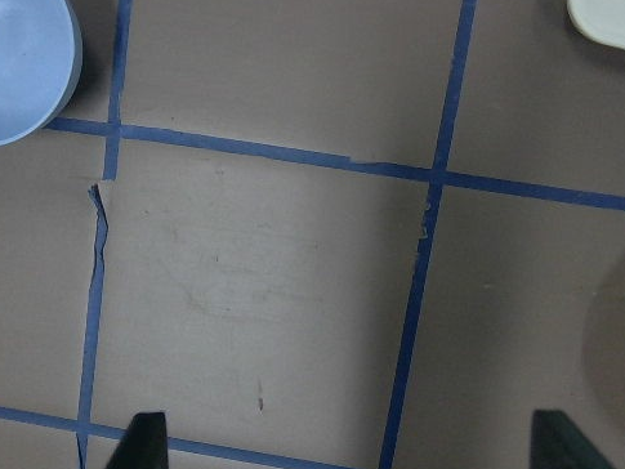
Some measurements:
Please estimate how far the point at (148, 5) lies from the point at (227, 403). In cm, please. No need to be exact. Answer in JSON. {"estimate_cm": 30}
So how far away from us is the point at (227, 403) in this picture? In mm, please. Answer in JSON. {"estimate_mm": 469}
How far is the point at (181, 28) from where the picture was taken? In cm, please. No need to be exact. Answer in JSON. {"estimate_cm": 42}
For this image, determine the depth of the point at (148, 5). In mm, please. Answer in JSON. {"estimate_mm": 418}
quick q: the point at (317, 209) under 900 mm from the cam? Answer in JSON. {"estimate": true}
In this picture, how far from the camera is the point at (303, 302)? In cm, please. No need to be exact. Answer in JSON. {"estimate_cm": 45}
